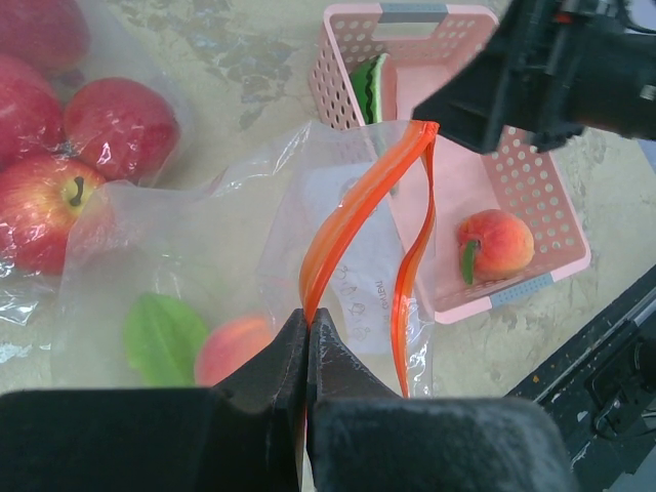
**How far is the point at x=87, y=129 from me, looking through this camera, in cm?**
approximately 26.7 centimetres

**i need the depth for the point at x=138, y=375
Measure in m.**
approximately 0.291 metres

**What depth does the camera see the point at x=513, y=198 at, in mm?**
approximately 454 millimetres

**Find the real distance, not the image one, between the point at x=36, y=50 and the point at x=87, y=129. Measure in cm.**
approximately 7.6 centimetres

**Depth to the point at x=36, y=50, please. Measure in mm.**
approximately 280 millimetres

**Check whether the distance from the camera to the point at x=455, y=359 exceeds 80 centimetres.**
no

